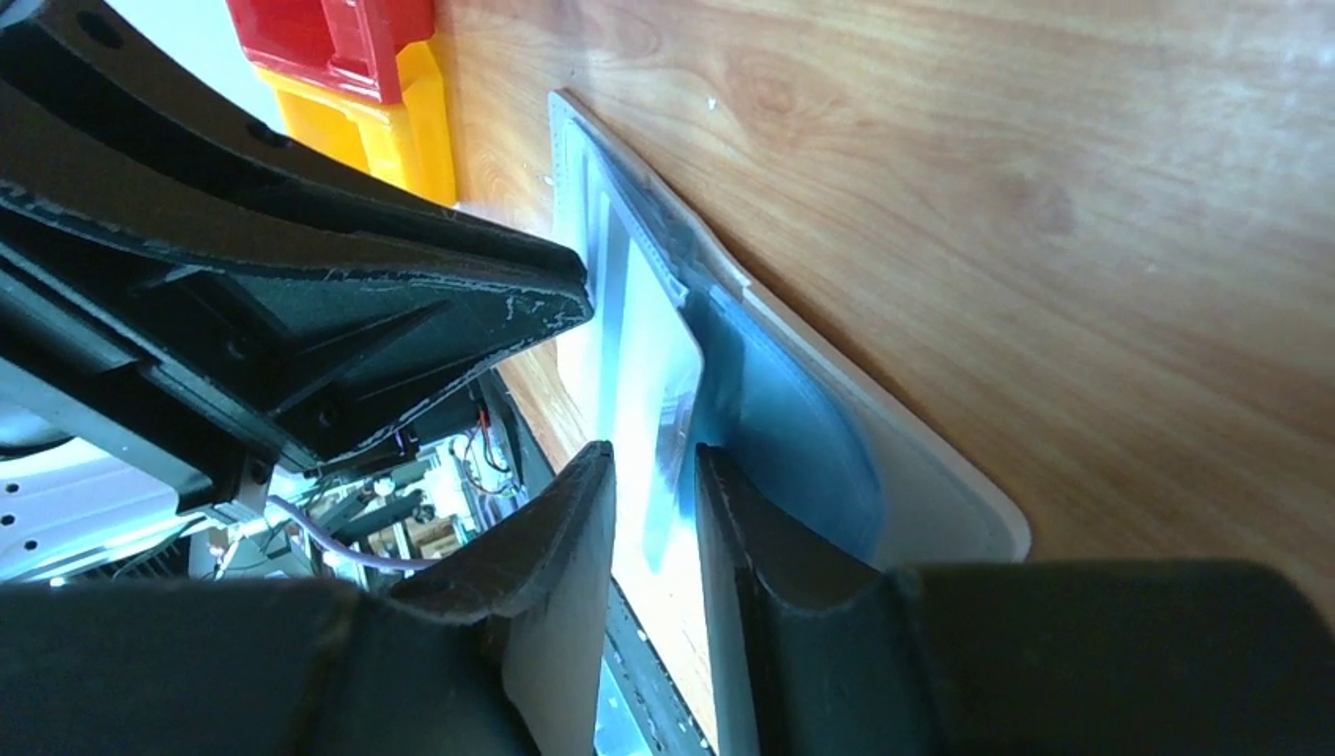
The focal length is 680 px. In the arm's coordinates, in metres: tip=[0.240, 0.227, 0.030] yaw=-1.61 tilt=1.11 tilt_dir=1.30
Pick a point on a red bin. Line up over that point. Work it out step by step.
Red bin: pixel (326, 43)
Spot straight below the gripper: (670, 442)
Offset right in the picture ≈ -0.258 m
Offset up in the picture ≈ 0.041 m
Picture right, in the arm's axes = (cos(yaw), sin(yaw)) = (cos(-1.61), sin(-1.61)) = (-0.039, -0.999)
Picture up, in the arm's axes = (-sin(yaw), cos(yaw)) = (0.999, -0.039)
Move = offset right · picture right + offset up · picture up = -0.258 · (-0.039, -0.999) + 0.041 · (0.999, -0.039) = (0.051, 0.256) m
Goal = tip + move = (0.240, 0.227) + (0.051, 0.256) = (0.291, 0.483) m
Length of the move = √(0.051² + 0.256²) = 0.261 m
Lined up already (within 0.02 m)? 0.261 ≥ 0.02, so no
